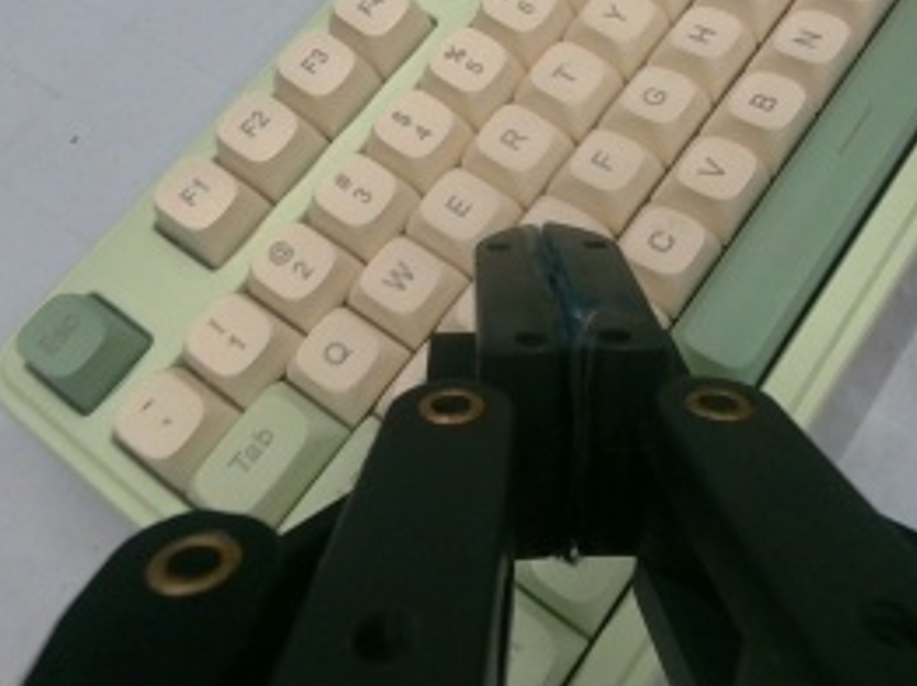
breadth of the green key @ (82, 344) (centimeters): 2
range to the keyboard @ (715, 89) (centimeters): 16
